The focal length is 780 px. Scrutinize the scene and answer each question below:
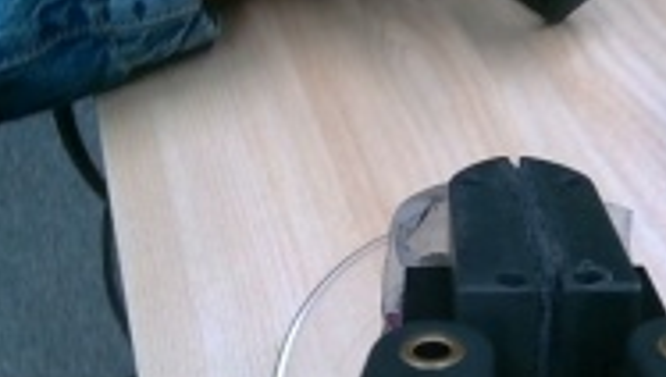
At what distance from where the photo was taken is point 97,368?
3.430 ft

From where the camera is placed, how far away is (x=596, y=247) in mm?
88

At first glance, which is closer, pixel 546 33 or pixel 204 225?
pixel 204 225

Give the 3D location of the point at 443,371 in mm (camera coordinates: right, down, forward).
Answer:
(10, 17, 70)

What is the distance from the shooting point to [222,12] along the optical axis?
361mm

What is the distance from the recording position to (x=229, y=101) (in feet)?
1.068

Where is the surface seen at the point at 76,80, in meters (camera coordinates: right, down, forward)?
(-0.100, -0.044, 0.326)

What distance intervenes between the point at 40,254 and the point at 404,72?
0.973 metres

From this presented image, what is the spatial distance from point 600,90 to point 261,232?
0.453ft

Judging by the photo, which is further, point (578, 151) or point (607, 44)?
point (607, 44)

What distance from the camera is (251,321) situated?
26.2 cm

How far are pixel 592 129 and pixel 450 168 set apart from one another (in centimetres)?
5.5

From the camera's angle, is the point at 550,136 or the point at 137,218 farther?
the point at 137,218

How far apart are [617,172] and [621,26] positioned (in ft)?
0.250

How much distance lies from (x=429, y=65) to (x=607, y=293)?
24.3cm

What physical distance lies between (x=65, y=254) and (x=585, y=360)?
115.6 centimetres

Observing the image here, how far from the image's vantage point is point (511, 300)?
3.20 inches

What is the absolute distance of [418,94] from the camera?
305mm

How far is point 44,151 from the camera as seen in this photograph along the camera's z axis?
1.294 m

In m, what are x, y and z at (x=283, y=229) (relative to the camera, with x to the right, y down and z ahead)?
(-0.016, 0.014, 0.281)

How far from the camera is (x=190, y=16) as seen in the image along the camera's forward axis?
0.314 meters
